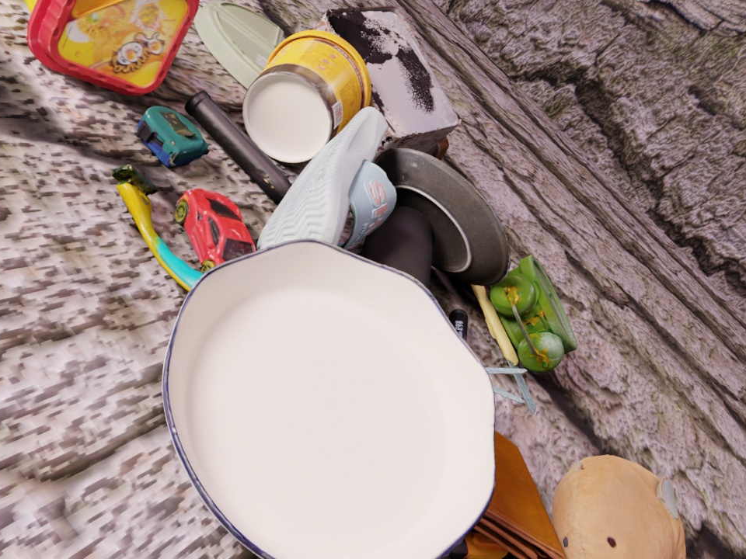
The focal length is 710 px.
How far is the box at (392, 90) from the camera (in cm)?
91.0
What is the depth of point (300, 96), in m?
0.682
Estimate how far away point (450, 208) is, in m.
0.715
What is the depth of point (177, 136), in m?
0.580
